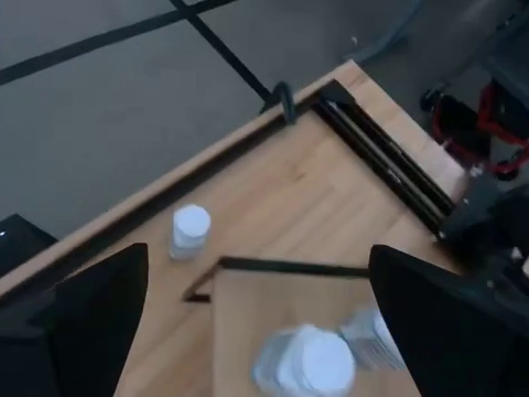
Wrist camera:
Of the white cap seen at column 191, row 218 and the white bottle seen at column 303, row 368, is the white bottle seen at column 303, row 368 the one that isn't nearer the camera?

no

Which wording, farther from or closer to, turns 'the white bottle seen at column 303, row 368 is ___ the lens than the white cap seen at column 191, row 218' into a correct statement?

closer to

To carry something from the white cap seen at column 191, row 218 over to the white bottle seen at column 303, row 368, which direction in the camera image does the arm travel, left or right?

right

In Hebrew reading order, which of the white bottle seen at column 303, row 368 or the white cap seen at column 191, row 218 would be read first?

the white bottle

